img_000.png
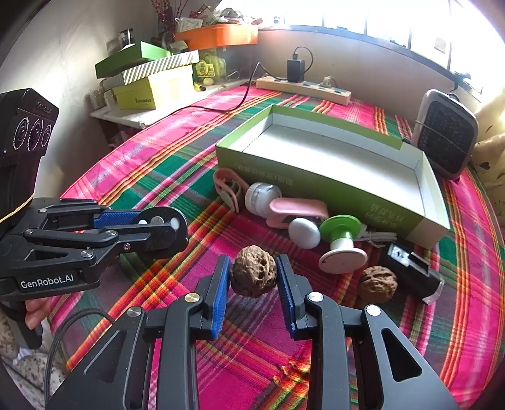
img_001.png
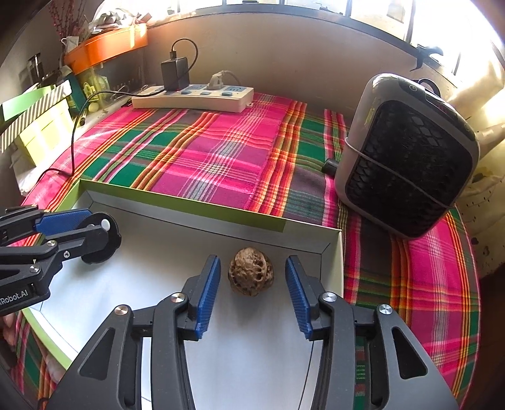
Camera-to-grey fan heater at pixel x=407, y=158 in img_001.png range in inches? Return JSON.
{"value_in": 4.1}

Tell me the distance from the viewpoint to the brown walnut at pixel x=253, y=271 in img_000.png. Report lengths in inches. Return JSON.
{"value_in": 3.9}

